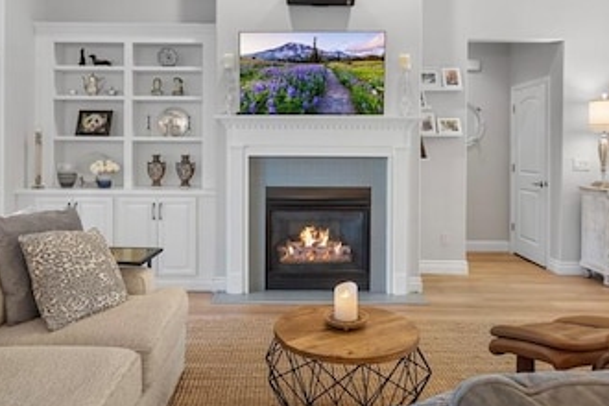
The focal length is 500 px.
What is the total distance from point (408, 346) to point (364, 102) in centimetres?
254

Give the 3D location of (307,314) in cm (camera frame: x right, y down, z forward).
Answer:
(1, 50, 238)

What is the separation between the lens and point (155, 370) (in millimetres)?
2112

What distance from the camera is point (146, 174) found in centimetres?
475

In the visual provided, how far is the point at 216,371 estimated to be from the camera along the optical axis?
2912 millimetres

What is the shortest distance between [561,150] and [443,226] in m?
1.40

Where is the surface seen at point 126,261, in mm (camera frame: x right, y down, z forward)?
(-970, 302, 2716)

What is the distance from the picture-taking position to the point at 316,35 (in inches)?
161

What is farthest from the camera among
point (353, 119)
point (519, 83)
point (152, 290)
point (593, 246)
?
point (519, 83)

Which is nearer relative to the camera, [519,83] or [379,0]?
[379,0]

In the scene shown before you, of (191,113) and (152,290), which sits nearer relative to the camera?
(152,290)

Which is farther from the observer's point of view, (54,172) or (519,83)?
(519,83)

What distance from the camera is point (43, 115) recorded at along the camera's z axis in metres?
4.51

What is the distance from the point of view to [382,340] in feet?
6.87

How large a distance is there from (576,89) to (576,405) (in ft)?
16.5

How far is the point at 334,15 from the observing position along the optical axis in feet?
13.6

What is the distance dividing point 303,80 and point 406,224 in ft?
4.90

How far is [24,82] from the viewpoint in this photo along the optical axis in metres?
4.27

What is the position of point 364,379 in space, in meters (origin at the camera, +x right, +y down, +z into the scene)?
(0.30, 0.89, 2.71)

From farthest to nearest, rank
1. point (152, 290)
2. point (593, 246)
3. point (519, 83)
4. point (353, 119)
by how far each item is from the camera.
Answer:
point (519, 83) → point (593, 246) → point (353, 119) → point (152, 290)

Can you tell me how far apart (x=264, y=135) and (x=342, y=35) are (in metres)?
1.06

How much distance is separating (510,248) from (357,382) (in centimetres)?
407

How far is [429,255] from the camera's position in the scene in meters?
5.10
